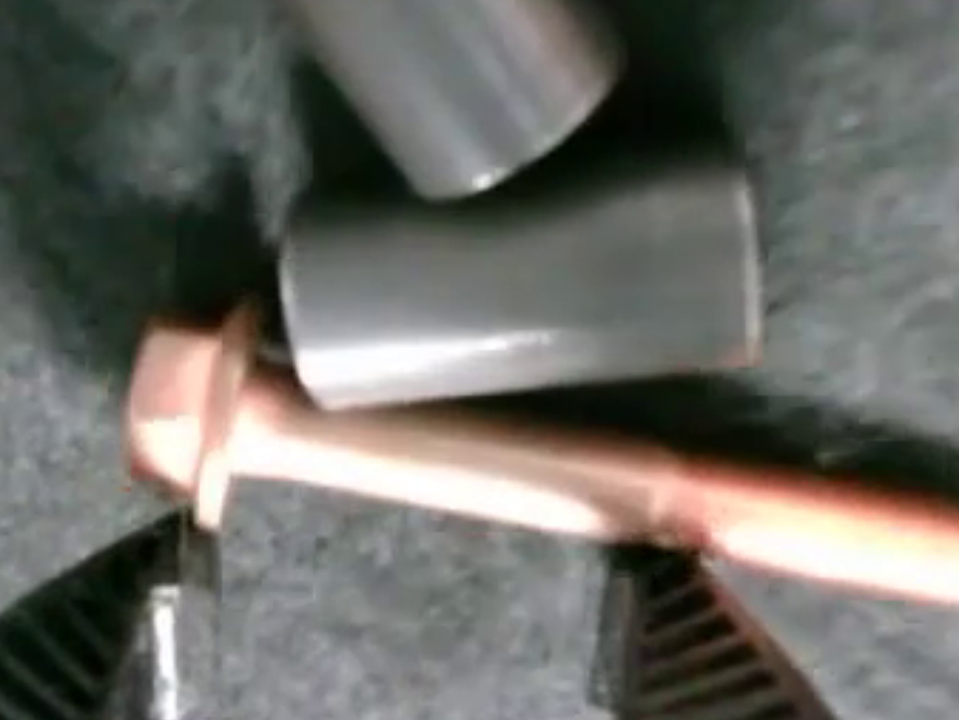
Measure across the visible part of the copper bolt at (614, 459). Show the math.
True size ≈ 7.1 cm
Opposite edges: (127, 407), (902, 490)
Size in the image = √((902 - 127)² + (490 - 407)²) = 779 px
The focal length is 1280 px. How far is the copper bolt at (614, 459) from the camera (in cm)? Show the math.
Depth = focal length · true size / size in the image = 1280 · 7.1 / 779 = 11.7 cm
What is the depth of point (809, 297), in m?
0.108
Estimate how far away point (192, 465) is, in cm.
11.9
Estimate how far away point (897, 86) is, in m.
0.098
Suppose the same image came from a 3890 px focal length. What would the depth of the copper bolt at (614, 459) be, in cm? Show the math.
Depth = focal length · true size / size in the image = 3890 · 7.1 / 779 = 35.5 cm
